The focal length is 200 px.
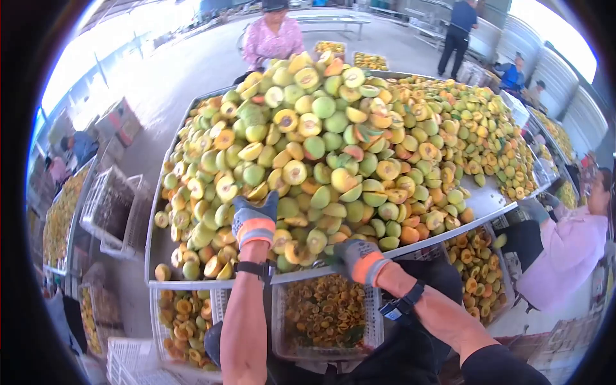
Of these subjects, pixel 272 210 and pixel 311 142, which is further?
pixel 311 142

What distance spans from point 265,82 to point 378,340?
2.951 feet

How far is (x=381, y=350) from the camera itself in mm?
394

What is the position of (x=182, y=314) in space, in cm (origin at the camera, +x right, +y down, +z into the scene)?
(-55.6, 44.6, 50.4)

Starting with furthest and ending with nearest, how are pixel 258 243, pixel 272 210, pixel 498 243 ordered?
pixel 498 243 > pixel 272 210 > pixel 258 243

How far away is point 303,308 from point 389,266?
490mm

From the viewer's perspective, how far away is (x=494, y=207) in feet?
2.062

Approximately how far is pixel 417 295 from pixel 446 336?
0.386 ft

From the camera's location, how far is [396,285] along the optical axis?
1.133 ft

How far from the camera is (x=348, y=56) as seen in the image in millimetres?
1619

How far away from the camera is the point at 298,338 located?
636mm

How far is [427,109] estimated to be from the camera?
1.990 ft

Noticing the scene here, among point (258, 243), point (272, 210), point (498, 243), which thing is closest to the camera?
point (258, 243)

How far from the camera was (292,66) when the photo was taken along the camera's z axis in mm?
427

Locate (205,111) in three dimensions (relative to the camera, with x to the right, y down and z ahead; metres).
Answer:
(-0.408, -0.297, 0.525)

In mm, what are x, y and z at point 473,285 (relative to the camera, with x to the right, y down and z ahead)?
(601, 353, 581)

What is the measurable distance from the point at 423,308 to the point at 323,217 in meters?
0.340

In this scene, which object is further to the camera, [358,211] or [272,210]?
[358,211]

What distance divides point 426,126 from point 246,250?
2.293ft

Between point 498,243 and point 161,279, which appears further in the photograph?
point 498,243

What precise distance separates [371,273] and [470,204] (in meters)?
0.573

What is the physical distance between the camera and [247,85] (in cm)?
51.3

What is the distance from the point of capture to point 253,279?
1.055ft
